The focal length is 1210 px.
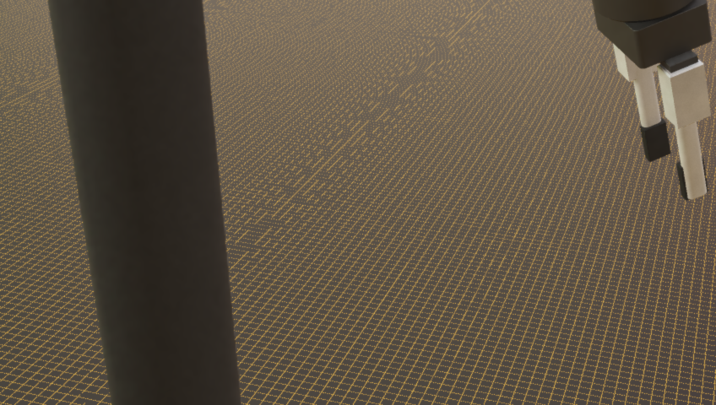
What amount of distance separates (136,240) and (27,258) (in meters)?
0.954

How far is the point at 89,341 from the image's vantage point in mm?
1235

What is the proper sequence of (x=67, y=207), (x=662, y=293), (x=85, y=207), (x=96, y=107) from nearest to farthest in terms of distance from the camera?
(x=96, y=107), (x=85, y=207), (x=662, y=293), (x=67, y=207)

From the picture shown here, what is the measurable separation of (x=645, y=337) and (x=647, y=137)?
0.430m

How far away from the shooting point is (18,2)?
2.530 meters

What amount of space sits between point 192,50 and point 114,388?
0.550 feet

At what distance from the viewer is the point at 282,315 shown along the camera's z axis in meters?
1.307

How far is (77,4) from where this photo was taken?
455mm

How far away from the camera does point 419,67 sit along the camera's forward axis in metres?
2.226

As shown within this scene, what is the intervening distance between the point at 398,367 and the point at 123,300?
0.726 m

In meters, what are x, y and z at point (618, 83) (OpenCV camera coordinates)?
(0.470, -0.214, 2.186)

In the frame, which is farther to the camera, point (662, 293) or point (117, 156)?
point (662, 293)

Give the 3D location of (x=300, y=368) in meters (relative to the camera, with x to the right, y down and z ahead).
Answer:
(-0.057, 0.165, 1.205)

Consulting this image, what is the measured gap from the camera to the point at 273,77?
2.123 m

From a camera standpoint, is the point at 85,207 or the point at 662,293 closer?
the point at 85,207

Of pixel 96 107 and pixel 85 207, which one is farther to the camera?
pixel 85 207

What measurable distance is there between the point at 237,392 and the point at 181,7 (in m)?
0.192

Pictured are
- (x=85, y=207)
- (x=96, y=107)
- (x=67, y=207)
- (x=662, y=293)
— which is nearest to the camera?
(x=96, y=107)

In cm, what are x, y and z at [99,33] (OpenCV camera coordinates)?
(-9.8, -6.4, 45.7)

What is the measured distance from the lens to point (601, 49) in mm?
2406

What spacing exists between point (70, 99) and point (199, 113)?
5.1 cm

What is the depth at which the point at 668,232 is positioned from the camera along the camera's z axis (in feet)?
5.140

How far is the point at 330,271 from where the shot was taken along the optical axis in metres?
1.413
